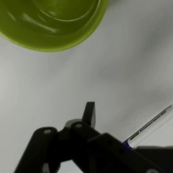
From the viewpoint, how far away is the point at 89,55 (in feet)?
0.75

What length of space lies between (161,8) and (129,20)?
3.9 cm

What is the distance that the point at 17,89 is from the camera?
261mm

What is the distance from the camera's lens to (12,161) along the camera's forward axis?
336mm

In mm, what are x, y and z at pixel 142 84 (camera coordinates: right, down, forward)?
(79, -3, 243)

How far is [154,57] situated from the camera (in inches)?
8.78

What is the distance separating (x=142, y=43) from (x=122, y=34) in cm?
2.9

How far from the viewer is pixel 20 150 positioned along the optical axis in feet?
1.05

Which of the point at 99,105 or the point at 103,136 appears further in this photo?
the point at 99,105

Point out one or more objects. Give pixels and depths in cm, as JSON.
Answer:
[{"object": "marker", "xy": [152, 125], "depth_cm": 27.7}]

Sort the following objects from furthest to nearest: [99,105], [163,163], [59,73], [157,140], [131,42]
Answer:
1. [157,140]
2. [99,105]
3. [59,73]
4. [131,42]
5. [163,163]

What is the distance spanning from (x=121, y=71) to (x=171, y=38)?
7.5cm

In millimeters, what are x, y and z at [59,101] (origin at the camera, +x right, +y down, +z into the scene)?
(-39, 21, 266)

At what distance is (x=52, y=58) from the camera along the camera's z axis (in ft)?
0.77

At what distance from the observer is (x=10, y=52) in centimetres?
23.5

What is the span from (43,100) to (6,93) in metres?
0.05

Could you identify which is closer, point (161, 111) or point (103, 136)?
point (103, 136)

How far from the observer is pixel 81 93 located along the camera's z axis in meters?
0.26
